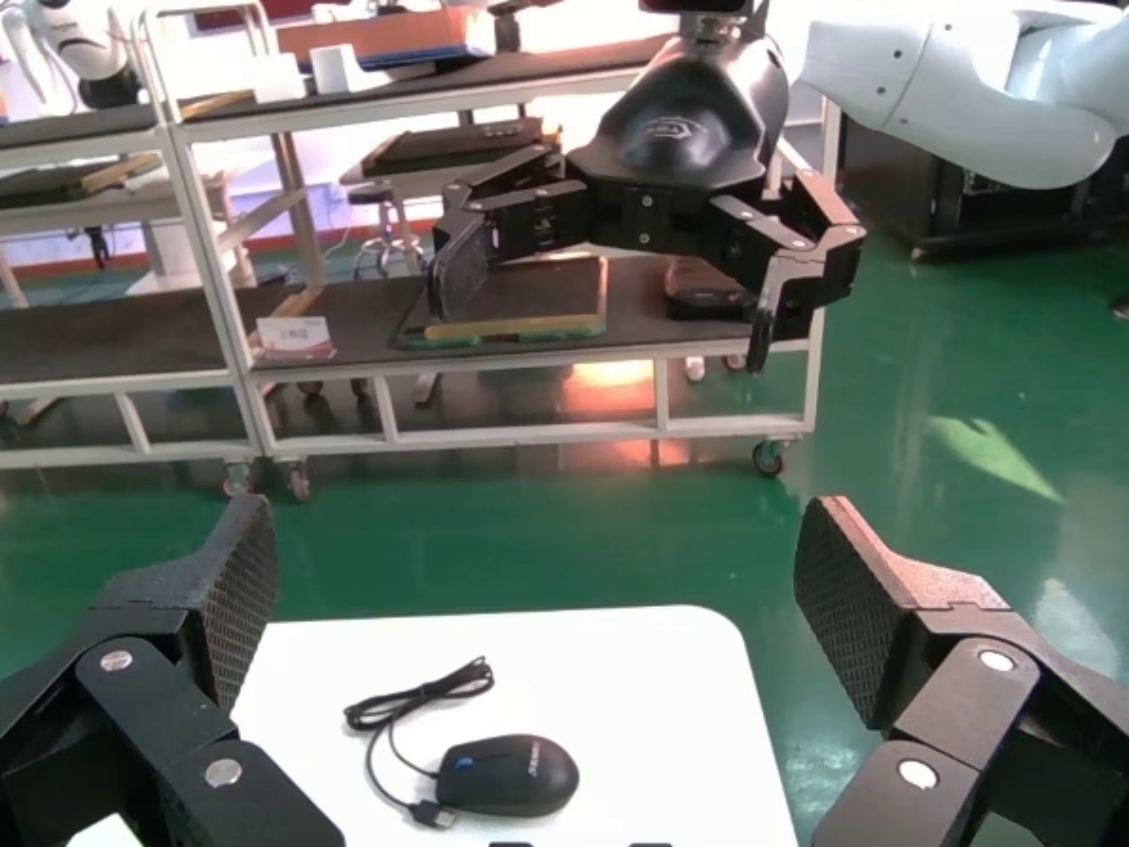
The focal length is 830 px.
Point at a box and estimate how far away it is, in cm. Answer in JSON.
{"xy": [398, 38], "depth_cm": 180.9}
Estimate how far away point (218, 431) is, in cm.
254.8
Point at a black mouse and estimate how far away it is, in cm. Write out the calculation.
Location: (510, 775)
Edges: (436, 776), (578, 776)
Apparent span = 578 − 436 = 142 px
Actual span ≈ 10.5 cm
Depth = focal length × actual span ÷ apparent span = 830 × 10.5 ÷ 142 = 61.4 cm
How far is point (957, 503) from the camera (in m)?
2.005
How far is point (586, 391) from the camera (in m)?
2.597
